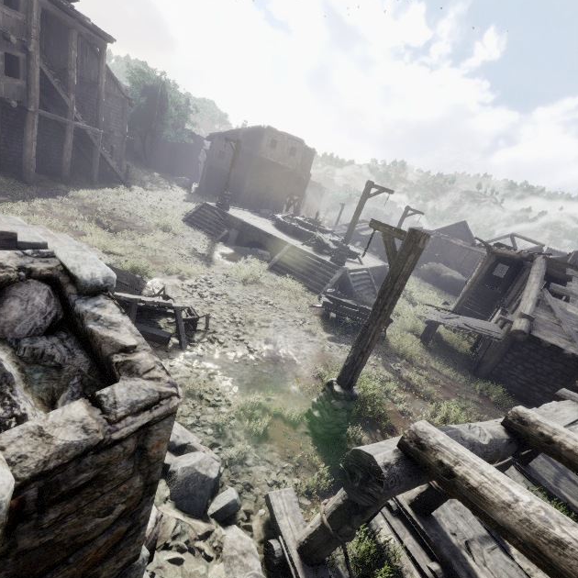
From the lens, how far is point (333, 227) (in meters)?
43.3

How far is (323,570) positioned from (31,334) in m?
4.64

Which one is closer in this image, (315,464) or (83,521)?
(83,521)

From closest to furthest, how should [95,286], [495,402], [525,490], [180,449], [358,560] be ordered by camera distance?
[95,286] → [525,490] → [358,560] → [180,449] → [495,402]

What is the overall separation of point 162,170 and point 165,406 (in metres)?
48.8

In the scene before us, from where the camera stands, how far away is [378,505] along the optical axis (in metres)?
3.39

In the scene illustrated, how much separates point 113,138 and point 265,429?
2762 centimetres

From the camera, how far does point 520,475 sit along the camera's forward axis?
716cm

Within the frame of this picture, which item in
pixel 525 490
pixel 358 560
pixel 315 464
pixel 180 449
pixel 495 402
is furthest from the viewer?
pixel 495 402

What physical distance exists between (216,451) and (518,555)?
5.59m

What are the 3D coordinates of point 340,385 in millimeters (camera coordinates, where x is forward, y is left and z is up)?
(6365, -1122, -2098)

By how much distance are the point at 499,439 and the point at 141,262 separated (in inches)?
481

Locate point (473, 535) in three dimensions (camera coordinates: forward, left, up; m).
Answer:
(5.26, -3.31, -4.41)

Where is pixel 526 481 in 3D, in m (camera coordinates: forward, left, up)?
(7.05, -5.68, -4.61)

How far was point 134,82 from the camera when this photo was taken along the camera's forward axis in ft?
106

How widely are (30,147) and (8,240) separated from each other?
1219 cm

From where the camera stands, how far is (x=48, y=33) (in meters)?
17.2

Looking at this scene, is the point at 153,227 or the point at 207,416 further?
the point at 153,227

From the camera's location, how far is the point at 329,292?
13999mm

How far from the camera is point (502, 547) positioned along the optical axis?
17.1ft

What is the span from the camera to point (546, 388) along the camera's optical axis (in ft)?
38.9

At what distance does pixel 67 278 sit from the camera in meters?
1.78

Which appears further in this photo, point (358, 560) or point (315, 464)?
point (315, 464)
